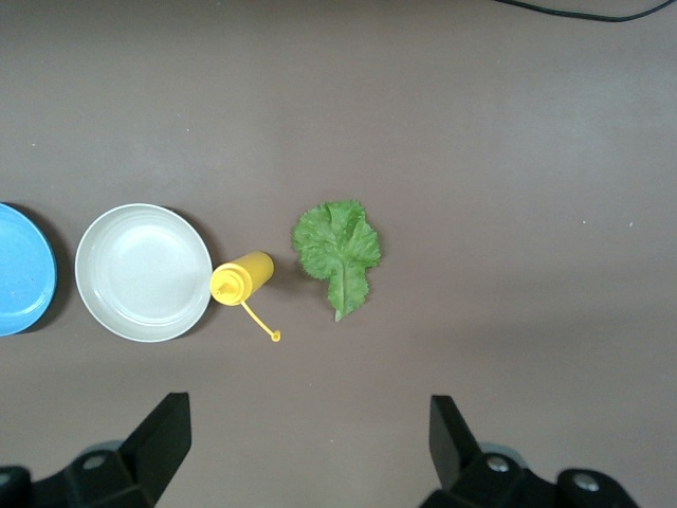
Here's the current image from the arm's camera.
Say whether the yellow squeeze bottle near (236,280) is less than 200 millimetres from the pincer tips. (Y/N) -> N
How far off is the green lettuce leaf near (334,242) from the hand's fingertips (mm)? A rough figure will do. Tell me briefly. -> Estimated at 411 millimetres.
